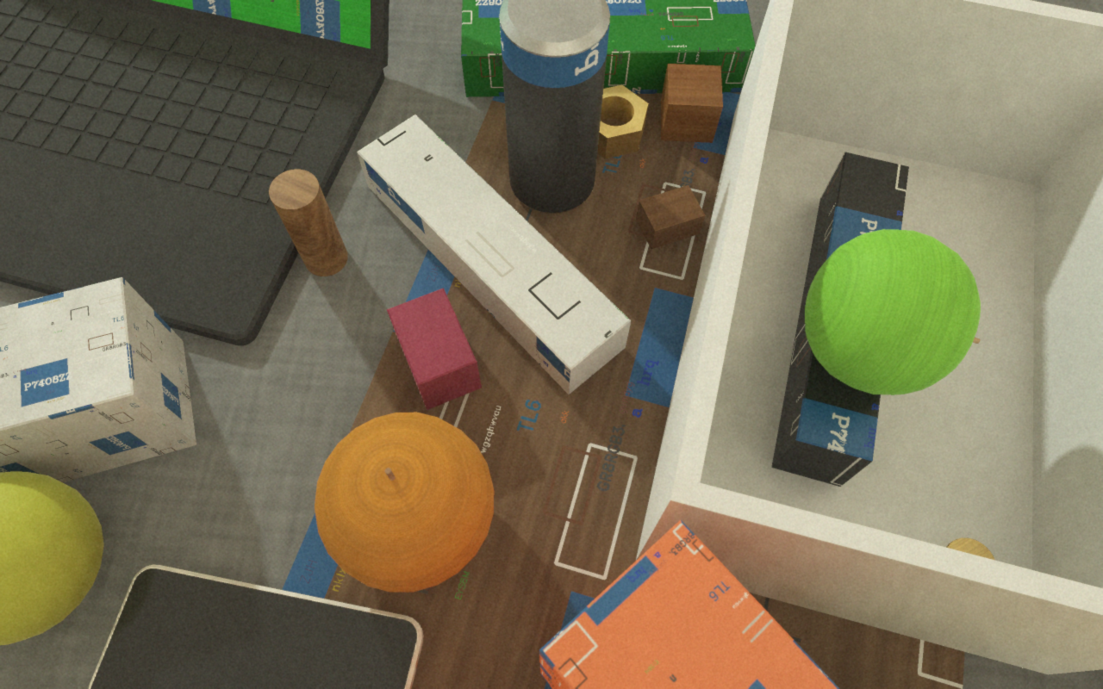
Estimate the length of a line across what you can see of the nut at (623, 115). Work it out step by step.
Physical span ≈ 4.2 cm
Edge pixels: (620, 155), (626, 89)
Span in the image = √((626 - 620)² + (155 - 89)²) = 66 px
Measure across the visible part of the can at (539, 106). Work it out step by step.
Physical span ≈ 5.0 cm
Edge pixels: (505, 106), (601, 106)
Span in the image = 601 - 505 = 96 px
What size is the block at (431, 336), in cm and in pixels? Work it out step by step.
Physical span ≈ 5.6 cm
Edge pixels: (416, 299), (456, 397)
Span in the image = √((456 - 416)² + (397 - 299)²) = 106 px
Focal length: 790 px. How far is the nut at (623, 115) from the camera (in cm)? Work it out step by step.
Depth = focal length × physical span / span in the image = 790 × 4.2 / 66 = 50.3 cm
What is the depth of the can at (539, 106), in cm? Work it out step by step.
Depth = focal length × physical span / span in the image = 790 × 5.0 / 96 = 41.1 cm
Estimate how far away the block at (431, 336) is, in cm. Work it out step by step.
Depth = focal length × physical span / span in the image = 790 × 5.6 / 106 = 41.7 cm
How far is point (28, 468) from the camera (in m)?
0.384
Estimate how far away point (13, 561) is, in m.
0.329
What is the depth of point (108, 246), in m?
0.458
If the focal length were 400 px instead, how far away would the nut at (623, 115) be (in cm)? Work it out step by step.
Depth = focal length × physical span / span in the image = 400 × 4.2 / 66 = 25.5 cm
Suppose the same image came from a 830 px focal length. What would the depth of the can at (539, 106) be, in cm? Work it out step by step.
Depth = focal length × physical span / span in the image = 830 × 5.0 / 96 = 43.2 cm
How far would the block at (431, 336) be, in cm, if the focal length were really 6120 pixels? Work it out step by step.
Depth = focal length × physical span / span in the image = 6120 × 5.6 / 106 = 323.3 cm
